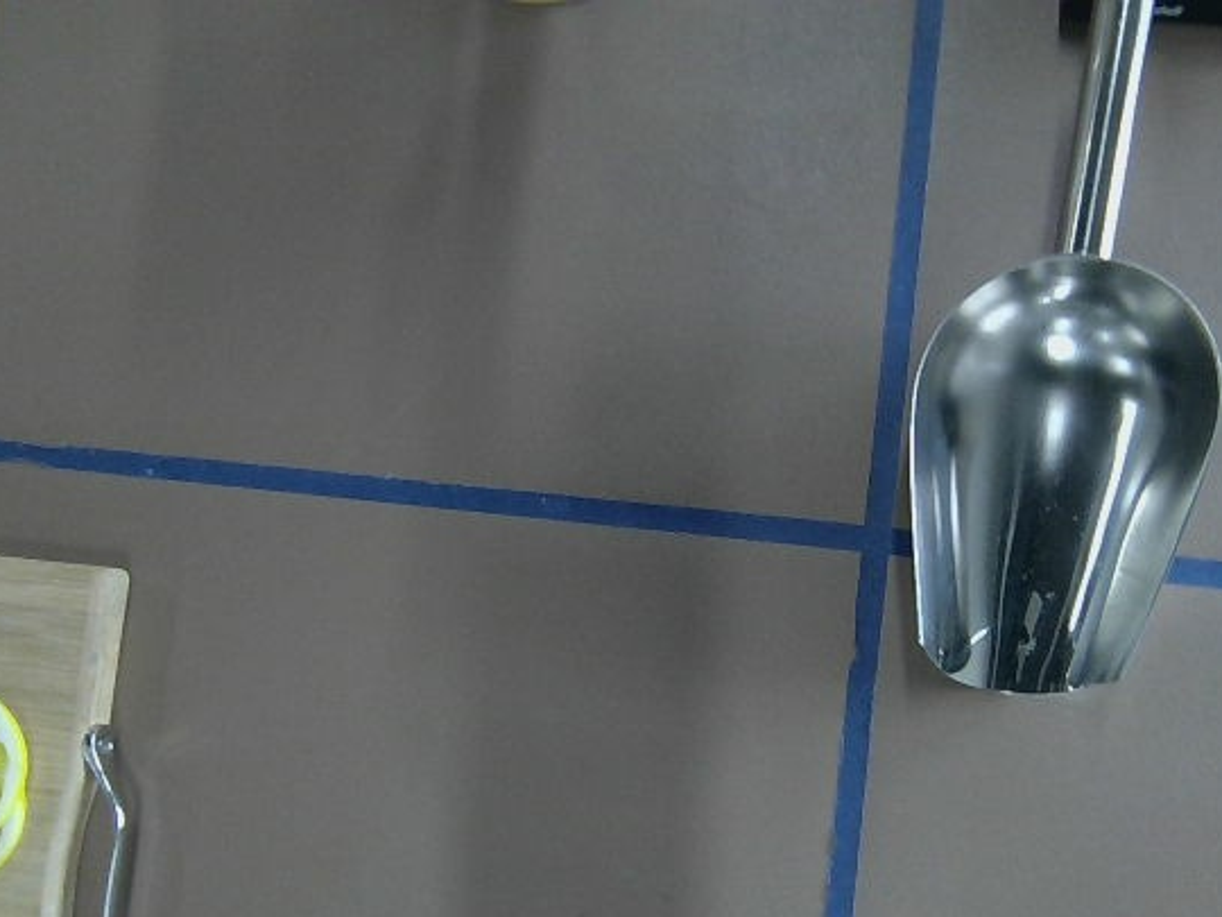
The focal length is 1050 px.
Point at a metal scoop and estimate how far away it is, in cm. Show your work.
Pixel: (1069, 386)
Edge pixels: (953, 313), (1221, 387)
Size in the image = sqrt((1221 - 953)^2 + (387 - 313)^2) = 278 px
Real size: about 8.8 cm
Depth = focal length * real size / size in the image = 1050 * 8.8 / 278 = 33.2 cm
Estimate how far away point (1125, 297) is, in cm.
33.7
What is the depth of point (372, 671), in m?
0.405
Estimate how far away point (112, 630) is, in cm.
41.1
